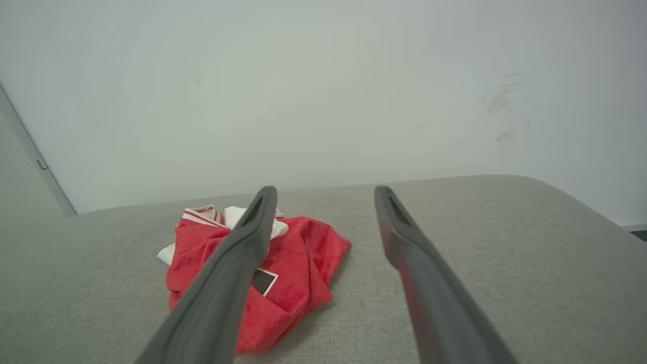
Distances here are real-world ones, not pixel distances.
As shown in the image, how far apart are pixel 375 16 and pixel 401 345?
0.600 meters

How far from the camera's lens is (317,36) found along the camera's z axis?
1.837 feet

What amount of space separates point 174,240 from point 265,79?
0.422 m

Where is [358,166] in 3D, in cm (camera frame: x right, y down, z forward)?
(9.9, -3.5, 67.3)

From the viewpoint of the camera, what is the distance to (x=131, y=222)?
1.581 ft

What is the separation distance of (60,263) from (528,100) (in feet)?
3.245

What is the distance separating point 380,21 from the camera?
1.757 feet

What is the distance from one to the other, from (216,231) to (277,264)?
100 mm

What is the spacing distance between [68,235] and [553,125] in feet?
3.647

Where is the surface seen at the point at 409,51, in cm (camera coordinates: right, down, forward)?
(19.7, -29.0, 55.2)

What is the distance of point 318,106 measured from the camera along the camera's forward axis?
62.1cm

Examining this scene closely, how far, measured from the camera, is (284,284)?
22.8 centimetres

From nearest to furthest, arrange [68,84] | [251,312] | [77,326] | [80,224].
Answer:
[251,312] → [77,326] → [80,224] → [68,84]

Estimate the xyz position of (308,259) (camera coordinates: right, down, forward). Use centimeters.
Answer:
(-1.4, 8.4, 25.8)

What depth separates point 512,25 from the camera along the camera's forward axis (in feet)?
1.674

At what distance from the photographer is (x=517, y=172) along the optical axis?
0.633 metres

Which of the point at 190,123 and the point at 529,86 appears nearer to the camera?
the point at 529,86

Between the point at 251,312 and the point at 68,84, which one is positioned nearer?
the point at 251,312

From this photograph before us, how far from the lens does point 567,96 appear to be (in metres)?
0.549

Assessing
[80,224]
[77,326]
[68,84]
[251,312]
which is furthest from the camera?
[68,84]

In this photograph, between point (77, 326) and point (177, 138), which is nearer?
point (77, 326)

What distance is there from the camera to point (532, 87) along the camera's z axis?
55.2 centimetres

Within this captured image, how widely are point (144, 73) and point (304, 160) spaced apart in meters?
0.480
